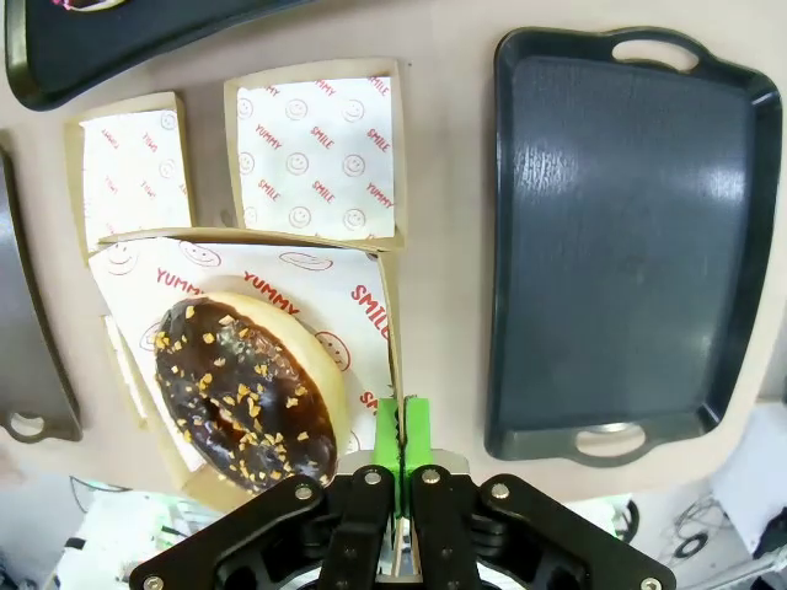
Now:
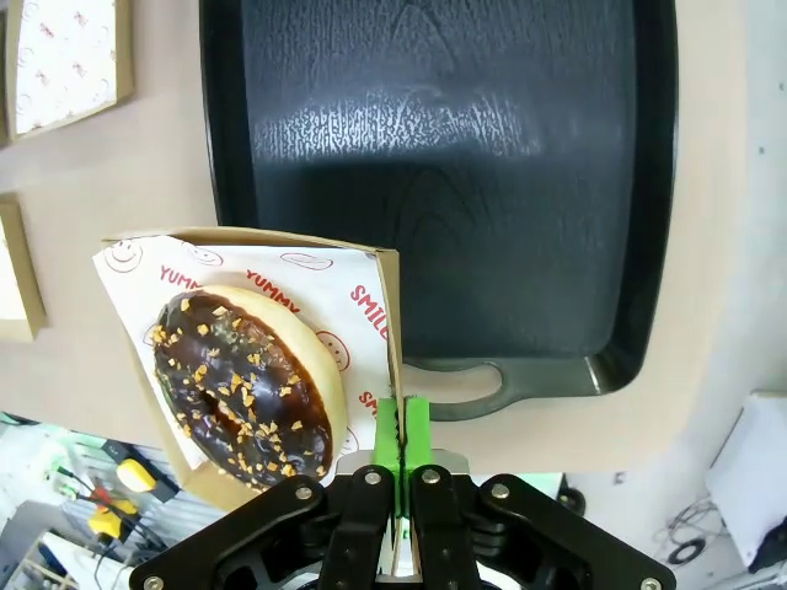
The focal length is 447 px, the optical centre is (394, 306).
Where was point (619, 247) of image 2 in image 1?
[718, 345]
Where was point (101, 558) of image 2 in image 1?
out of view
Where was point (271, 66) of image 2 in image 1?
[535, 229]
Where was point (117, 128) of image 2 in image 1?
hidden
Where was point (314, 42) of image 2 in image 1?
[569, 215]
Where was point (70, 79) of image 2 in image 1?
[311, 197]
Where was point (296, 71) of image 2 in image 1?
[554, 236]
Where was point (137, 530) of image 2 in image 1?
hidden
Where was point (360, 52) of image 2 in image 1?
[599, 226]
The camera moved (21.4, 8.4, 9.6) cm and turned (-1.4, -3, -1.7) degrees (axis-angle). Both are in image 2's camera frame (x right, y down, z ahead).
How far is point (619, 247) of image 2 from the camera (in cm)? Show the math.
Same point in image 1: (718, 345)
Lens distortion: too large to triangulate
Depth by eye: about 27.7 cm
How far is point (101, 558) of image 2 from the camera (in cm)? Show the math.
Same point in image 1: out of view, so can't triangulate
Depth by eye: about 74.2 cm
